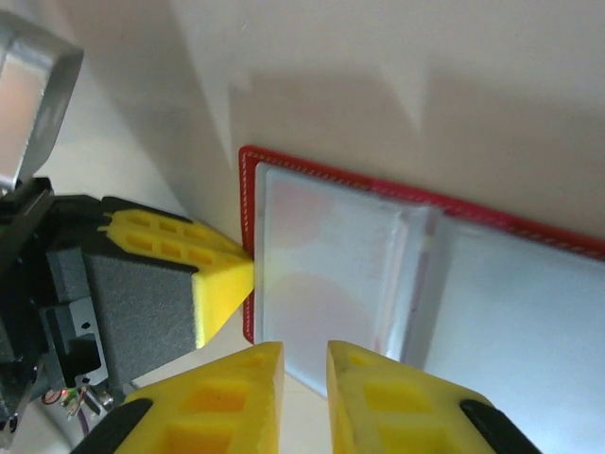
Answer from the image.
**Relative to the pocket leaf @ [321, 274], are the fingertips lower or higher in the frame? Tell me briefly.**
The fingertips are lower in the frame.

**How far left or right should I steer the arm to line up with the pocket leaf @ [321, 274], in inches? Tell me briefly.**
I'd say 0.2 inches to the right.

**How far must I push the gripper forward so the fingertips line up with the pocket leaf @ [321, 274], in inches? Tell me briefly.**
That'd be 1.7 inches.

